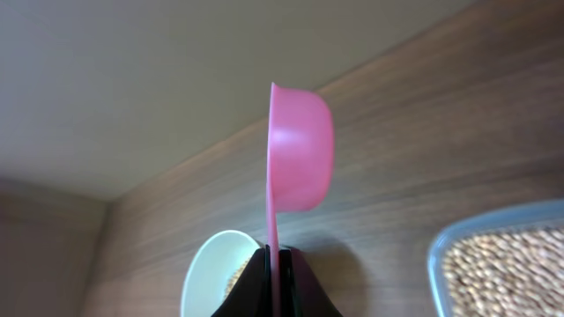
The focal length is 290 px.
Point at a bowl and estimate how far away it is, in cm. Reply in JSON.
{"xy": [227, 249], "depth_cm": 41.1}
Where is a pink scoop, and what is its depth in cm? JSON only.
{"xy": [300, 122], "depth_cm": 13.6}
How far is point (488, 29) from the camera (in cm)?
35.1
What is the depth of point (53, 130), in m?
0.61
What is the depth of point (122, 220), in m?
0.89
